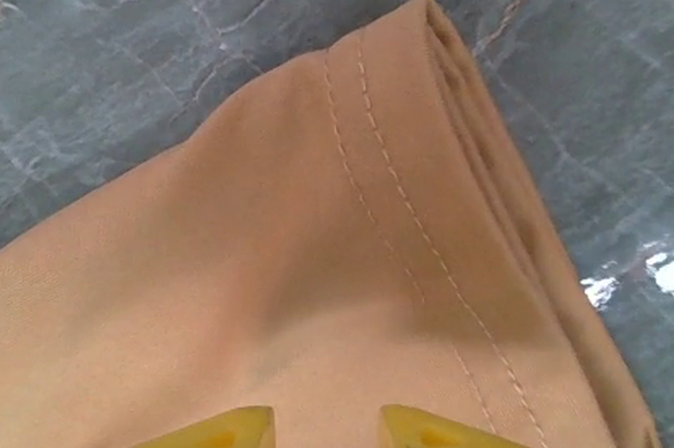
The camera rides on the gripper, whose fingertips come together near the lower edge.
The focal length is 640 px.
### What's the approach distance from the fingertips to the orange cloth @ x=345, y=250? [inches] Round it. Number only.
1

